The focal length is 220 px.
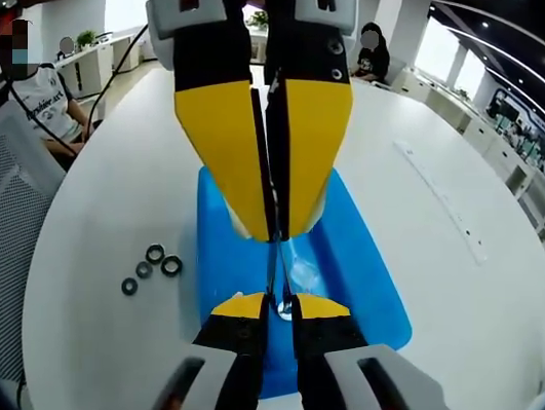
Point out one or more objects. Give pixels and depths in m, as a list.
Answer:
- washers (144, 269): 0.155 m
- container (362, 280): 0.147 m
- thin metal tweezers (274, 193): 0.067 m

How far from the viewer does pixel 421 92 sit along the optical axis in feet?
7.08

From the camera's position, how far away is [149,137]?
10.84 inches

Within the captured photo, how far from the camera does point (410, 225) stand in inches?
9.21

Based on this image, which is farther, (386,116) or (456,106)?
(456,106)

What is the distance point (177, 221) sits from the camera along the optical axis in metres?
0.19

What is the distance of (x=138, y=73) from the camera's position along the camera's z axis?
260.2cm

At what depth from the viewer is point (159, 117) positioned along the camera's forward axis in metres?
0.32

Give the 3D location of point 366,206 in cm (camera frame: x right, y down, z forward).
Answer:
(11.4, 0.2, 24.5)

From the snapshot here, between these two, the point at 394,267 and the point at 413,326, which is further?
the point at 394,267

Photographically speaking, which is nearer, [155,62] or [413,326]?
[413,326]

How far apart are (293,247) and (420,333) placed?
0.15 meters

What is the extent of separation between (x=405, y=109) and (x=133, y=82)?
3.32 m

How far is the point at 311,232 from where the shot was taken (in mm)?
205

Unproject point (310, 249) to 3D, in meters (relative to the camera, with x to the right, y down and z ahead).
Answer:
(0.034, 0.040, 0.193)

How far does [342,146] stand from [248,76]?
1.013ft

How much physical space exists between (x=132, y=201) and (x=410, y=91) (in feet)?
11.62

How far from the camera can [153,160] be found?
243mm
